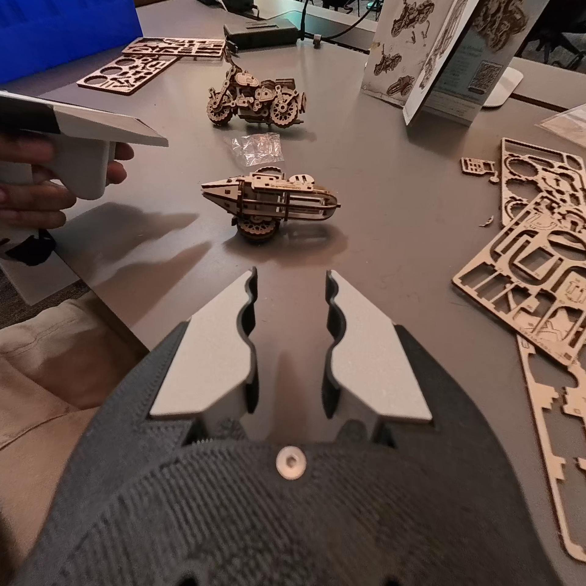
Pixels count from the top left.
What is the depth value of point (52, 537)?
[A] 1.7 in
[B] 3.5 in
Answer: A
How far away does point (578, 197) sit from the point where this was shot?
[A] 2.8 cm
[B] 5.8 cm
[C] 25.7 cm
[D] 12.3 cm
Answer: C
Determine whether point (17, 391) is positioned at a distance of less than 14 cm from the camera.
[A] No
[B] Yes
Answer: A
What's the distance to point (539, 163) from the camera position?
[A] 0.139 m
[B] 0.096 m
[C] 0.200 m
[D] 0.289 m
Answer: D
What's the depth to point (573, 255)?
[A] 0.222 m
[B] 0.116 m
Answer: A
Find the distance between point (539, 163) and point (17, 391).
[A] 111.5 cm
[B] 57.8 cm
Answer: B
